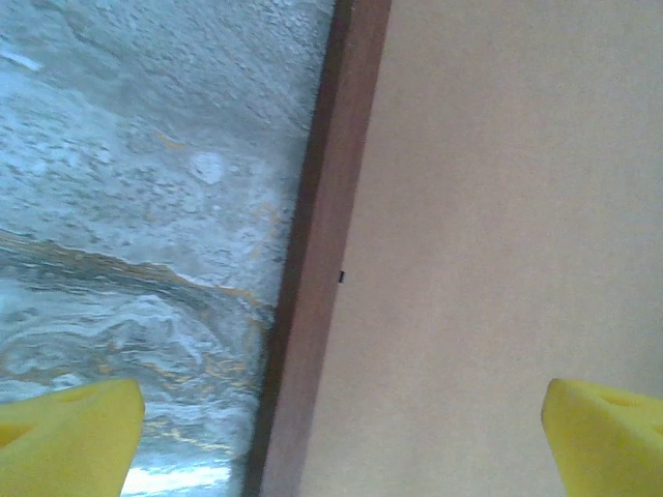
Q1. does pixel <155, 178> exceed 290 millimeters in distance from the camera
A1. No

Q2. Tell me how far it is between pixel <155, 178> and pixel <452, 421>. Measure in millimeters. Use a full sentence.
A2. The actual distance between pixel <155, 178> and pixel <452, 421> is close to 170 millimeters.

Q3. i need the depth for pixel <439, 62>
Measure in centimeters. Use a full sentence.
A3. From the lens, pixel <439, 62> is about 17.2 centimeters away.

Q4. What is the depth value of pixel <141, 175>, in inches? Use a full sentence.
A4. Relative to the camera, pixel <141, 175> sits at a depth of 4.8 inches.

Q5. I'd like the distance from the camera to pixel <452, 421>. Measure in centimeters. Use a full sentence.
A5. The camera sees pixel <452, 421> at a depth of 19.7 centimeters.

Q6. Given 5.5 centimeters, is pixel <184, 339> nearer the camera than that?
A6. No

